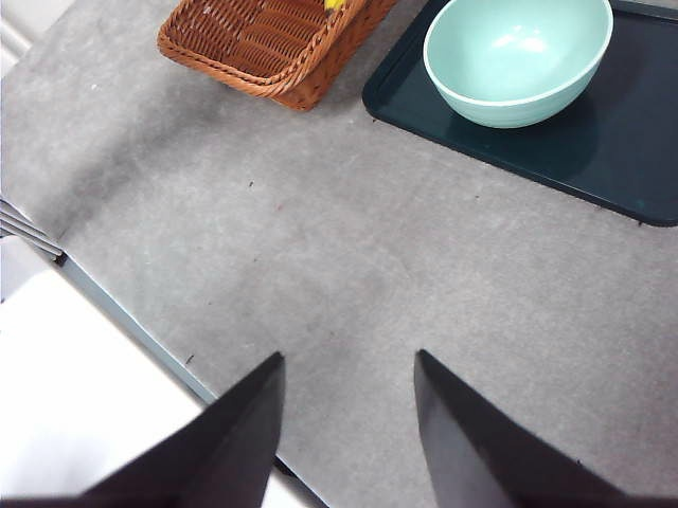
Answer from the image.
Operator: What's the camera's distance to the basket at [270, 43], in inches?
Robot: 19.0 inches
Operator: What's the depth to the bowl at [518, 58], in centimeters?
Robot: 37.3 centimeters
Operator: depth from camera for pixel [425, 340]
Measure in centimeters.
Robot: 31.5 centimeters
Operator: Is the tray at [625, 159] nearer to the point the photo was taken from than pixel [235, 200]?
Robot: yes
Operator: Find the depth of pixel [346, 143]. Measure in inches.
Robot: 16.1 inches
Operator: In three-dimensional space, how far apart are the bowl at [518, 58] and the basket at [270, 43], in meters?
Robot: 0.245 meters
